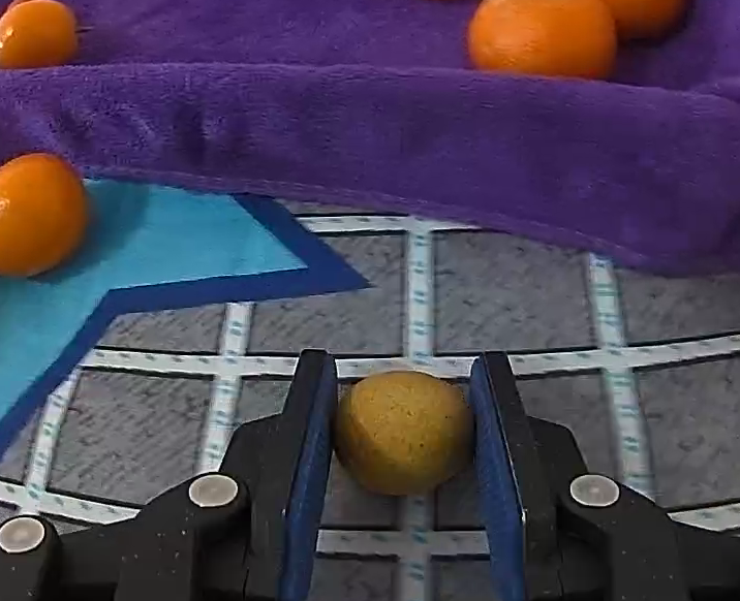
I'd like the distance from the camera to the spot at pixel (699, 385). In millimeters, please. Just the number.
124
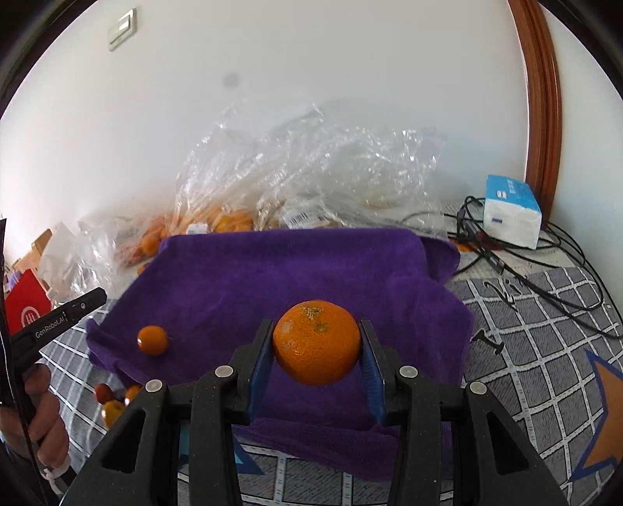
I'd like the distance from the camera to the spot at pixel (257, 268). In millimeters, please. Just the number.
280
